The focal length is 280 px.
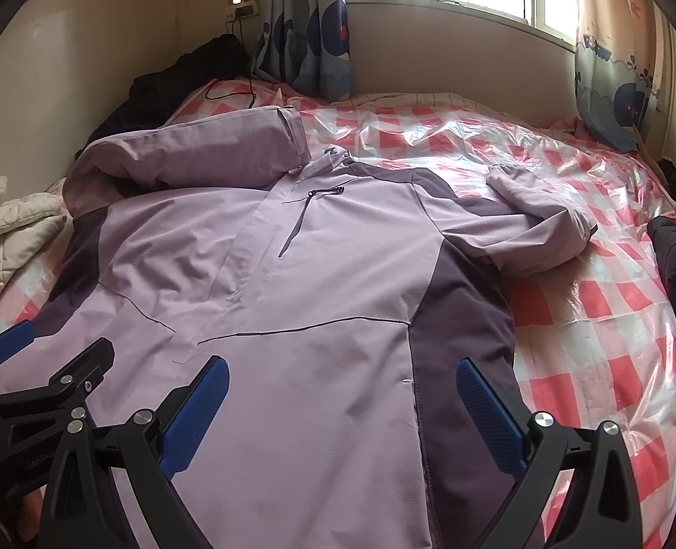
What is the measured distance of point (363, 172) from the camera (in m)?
0.455

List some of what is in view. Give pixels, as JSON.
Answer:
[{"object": "bed", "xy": [591, 329]}]

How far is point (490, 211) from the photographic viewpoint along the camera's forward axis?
36.9 centimetres

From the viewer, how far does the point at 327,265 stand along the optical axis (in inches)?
11.09

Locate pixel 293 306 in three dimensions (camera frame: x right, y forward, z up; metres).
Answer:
(-0.038, 0.239, -0.028)

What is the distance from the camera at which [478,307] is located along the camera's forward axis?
22.8cm

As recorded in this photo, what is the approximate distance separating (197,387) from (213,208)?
318 millimetres

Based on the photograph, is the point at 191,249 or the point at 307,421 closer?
the point at 307,421

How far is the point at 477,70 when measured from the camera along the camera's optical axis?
0.718 metres

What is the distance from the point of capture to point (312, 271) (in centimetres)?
27.7

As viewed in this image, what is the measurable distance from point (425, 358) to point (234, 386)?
14.5 centimetres

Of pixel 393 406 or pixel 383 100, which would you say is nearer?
pixel 393 406

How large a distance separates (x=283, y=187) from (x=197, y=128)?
0.177m

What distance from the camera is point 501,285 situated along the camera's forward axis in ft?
0.822

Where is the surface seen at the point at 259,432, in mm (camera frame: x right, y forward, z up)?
(-52, 158, -103)

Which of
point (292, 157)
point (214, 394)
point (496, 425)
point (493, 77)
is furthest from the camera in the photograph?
point (493, 77)

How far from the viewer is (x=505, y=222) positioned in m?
0.315

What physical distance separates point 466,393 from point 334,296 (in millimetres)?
158
